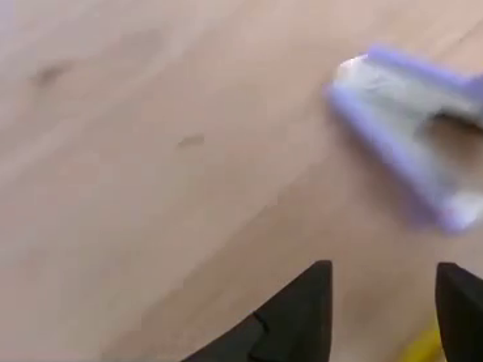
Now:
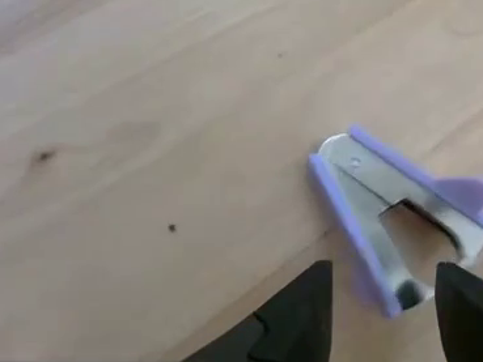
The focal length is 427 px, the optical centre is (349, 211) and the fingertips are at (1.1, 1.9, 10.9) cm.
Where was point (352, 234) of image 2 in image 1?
[385, 155]
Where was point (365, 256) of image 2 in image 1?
[403, 173]
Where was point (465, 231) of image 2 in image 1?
out of view
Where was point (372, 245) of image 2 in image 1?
[409, 162]
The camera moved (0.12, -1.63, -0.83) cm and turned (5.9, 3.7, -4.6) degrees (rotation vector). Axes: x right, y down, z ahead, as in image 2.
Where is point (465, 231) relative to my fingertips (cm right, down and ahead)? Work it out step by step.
In image 1: out of view, so can't triangulate
Estimated depth ≈ 13.3 cm
Right of the camera = (x - centre x) × depth / focal length = (465 - 349) × 13.3 / 427 = 3.6 cm
Down from the camera = (y - centre y) × depth / focal length = (231 - 211) × 13.3 / 427 = 0.6 cm
Offset = (right, down, depth) - fingertips = (3.6, 0.6, 13.3) - (1.1, 1.9, 10.9) = (2.5, -1.3, 2.4) cm
Would closing now pinch that exact spot? no
